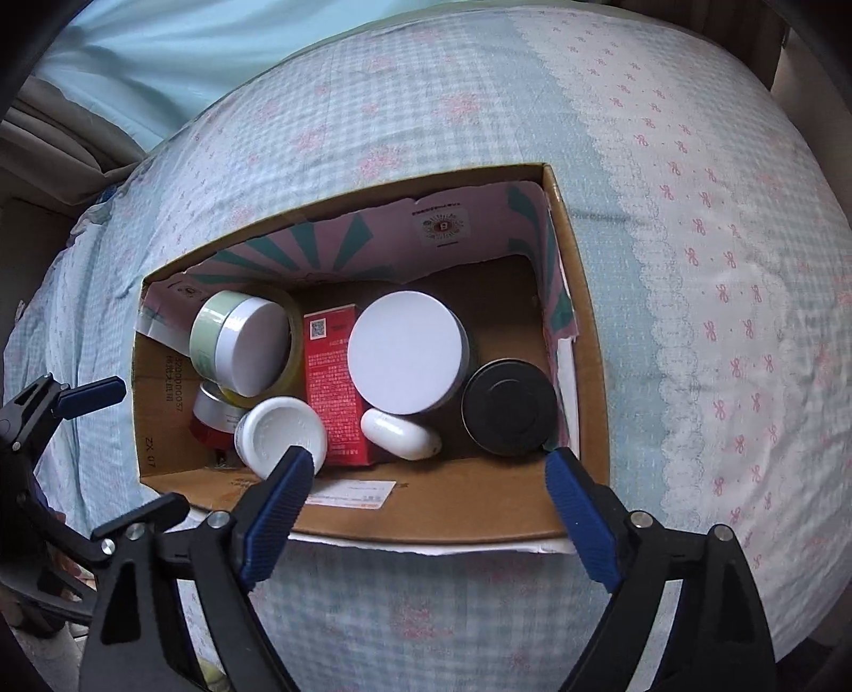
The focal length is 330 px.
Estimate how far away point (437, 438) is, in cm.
18.5
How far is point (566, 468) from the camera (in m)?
0.10
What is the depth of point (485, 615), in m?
0.19
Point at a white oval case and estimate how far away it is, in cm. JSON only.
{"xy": [400, 434], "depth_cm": 17.4}
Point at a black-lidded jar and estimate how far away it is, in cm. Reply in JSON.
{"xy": [508, 407], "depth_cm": 16.5}
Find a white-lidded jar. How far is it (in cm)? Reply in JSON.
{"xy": [404, 351], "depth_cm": 17.4}
